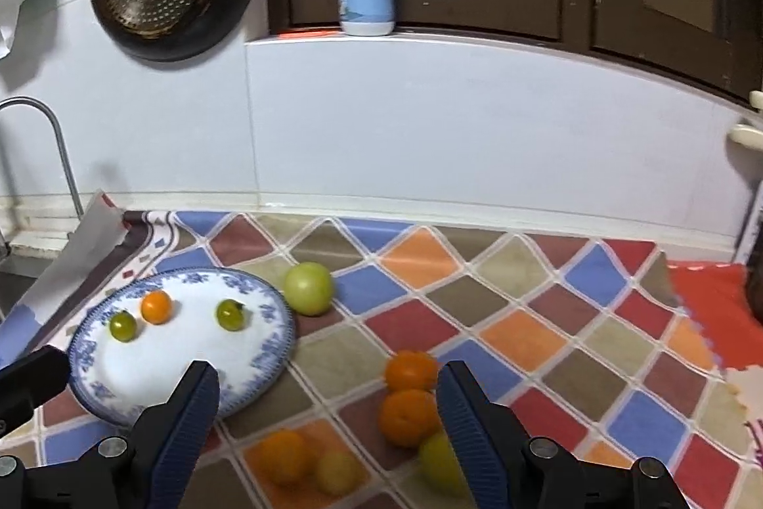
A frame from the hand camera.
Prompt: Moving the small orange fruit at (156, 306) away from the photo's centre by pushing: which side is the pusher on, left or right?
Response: Right

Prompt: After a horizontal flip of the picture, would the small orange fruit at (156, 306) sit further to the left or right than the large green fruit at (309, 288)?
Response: Right

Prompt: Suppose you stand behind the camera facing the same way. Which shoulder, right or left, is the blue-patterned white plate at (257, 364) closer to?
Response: Left

